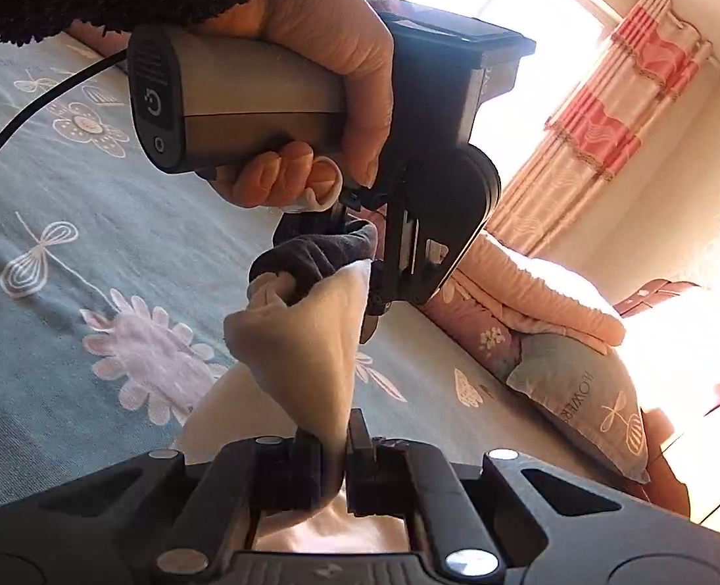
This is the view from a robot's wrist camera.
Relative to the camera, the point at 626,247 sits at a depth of 2.23 m.
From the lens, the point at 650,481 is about 0.91 m away.
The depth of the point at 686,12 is 2.04 m.
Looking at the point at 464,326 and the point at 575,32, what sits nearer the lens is the point at 464,326.
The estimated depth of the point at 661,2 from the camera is 2.08 m.
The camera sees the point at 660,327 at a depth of 1.39 m.
